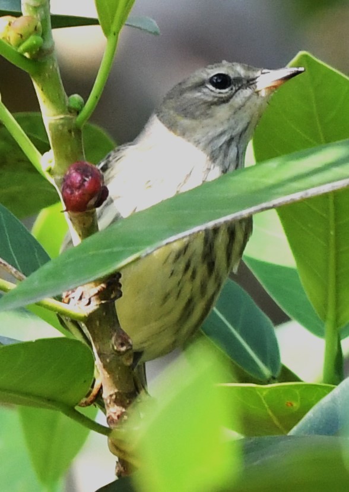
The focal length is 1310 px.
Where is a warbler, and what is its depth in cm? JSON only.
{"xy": [169, 171], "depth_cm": 31.7}
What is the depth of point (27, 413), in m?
0.278
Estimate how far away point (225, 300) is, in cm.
31.3
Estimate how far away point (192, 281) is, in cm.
31.0
